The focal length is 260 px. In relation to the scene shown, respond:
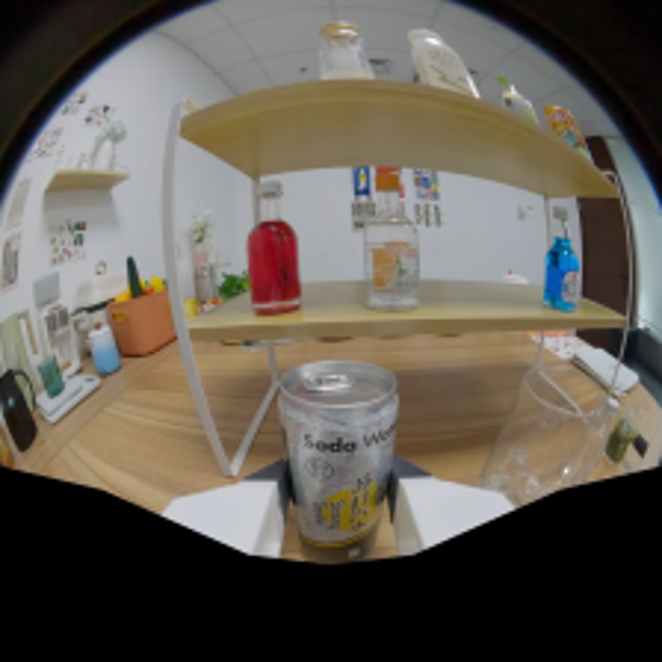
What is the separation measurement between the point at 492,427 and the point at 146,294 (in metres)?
0.742

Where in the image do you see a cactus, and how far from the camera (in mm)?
(134, 276), 469 mm

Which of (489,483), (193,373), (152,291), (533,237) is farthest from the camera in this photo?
(533,237)

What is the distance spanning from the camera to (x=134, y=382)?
0.400 metres

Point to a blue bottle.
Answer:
[560, 273]

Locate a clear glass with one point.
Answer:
(560, 427)

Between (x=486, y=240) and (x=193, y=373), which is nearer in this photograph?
(x=193, y=373)

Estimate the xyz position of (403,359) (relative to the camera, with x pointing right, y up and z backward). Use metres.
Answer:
(0.136, -0.049, -0.471)

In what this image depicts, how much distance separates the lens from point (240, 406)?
34.7 cm

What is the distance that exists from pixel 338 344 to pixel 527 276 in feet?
7.351

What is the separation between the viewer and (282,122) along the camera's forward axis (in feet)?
0.504

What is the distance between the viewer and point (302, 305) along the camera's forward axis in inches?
8.23

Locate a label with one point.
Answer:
[391,264]

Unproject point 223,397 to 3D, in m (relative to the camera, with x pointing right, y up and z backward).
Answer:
(-0.167, -0.100, -0.367)

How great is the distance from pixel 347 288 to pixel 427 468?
21.4cm

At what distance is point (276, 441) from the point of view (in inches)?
10.84

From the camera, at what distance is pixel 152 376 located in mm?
428

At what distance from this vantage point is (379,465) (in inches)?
3.71

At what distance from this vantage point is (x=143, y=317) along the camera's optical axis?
50.5 centimetres

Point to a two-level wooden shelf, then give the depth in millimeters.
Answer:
(400, 311), 171 millimeters

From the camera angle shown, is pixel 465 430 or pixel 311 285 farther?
pixel 311 285

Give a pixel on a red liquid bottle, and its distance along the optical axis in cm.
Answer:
(273,252), 16.9 cm

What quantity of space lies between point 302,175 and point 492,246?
164.0cm
